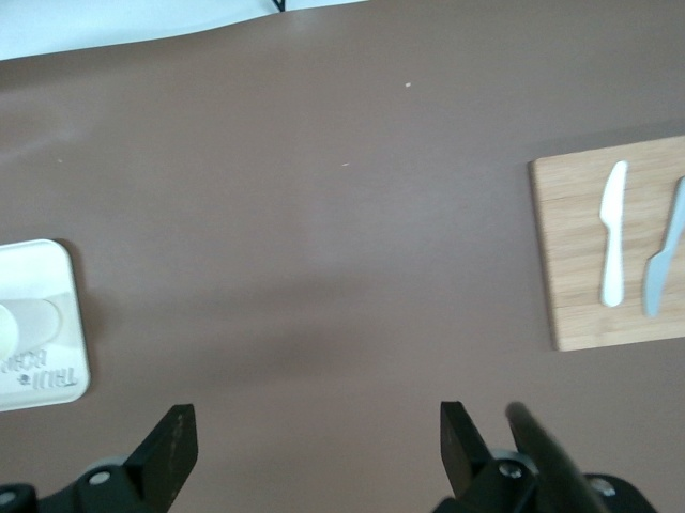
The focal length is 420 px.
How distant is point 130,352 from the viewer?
0.550 m

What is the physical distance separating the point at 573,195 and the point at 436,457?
369mm

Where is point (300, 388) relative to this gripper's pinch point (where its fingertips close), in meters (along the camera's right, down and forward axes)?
(-0.047, 0.109, 0.373)

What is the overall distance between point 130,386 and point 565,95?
0.673 metres

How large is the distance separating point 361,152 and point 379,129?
0.036 m

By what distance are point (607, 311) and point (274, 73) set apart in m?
0.508

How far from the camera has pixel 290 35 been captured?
523 millimetres

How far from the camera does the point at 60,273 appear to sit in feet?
1.800

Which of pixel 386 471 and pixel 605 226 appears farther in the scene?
pixel 386 471

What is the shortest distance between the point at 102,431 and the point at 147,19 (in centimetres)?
55.4

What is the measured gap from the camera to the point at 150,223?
0.542 m

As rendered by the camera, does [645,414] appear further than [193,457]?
Yes

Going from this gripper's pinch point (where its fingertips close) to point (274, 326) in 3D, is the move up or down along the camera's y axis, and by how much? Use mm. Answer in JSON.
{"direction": "down", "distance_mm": 29}

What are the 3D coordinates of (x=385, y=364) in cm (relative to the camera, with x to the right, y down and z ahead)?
(5.2, 13.6, 52.8)

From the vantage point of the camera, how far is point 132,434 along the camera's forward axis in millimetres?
553

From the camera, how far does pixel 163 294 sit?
544 mm

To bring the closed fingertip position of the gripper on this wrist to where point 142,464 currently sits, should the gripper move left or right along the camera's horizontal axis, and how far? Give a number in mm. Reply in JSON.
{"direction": "left", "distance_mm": 45}

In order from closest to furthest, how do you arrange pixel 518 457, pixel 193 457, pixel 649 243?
pixel 518 457 → pixel 193 457 → pixel 649 243

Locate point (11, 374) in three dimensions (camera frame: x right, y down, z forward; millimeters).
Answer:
(-454, 158, 558)

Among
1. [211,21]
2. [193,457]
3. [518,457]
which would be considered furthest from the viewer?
[211,21]

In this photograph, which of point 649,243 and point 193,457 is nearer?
point 193,457

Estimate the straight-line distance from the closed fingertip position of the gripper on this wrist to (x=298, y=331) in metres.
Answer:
0.375

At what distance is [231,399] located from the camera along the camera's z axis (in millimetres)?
543

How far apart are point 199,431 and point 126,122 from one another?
0.420 meters

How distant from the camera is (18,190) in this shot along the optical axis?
55.2cm

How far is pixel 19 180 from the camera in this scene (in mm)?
552

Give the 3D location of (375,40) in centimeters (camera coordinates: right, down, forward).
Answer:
(3.8, -27.4, 51.6)
